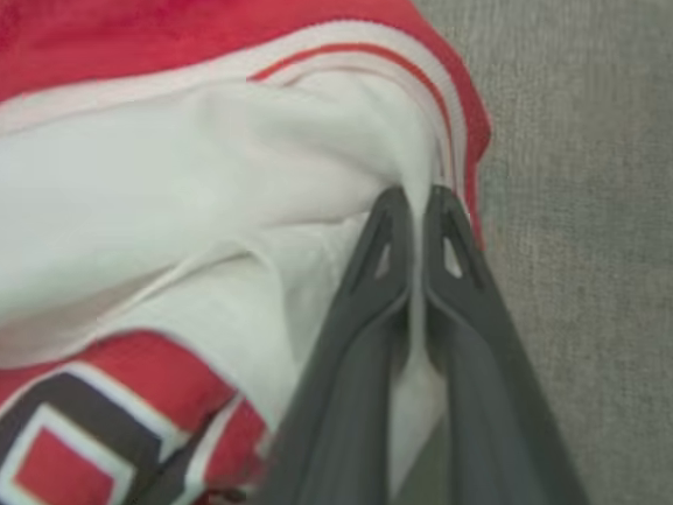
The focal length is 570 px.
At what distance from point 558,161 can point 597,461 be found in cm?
8.0

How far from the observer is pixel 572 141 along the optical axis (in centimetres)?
16.2

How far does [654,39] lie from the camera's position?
0.563ft

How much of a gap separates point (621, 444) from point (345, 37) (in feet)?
0.407

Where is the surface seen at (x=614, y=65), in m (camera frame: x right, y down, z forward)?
(0.089, -0.060, 0.169)

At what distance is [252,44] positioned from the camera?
0.526 ft

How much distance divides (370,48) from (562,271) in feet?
0.258

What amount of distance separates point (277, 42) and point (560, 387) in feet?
0.389

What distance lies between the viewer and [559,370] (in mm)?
143

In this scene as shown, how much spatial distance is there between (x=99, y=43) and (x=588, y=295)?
159 millimetres

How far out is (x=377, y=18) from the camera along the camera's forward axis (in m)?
0.152

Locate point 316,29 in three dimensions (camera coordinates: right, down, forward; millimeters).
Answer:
(-6, -62, 153)

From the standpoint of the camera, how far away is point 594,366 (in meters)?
0.143

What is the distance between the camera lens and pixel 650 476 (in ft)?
0.447

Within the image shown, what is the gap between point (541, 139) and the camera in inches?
6.40

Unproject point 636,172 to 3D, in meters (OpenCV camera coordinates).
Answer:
(0.088, -0.023, 0.158)

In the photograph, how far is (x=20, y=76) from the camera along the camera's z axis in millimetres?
175
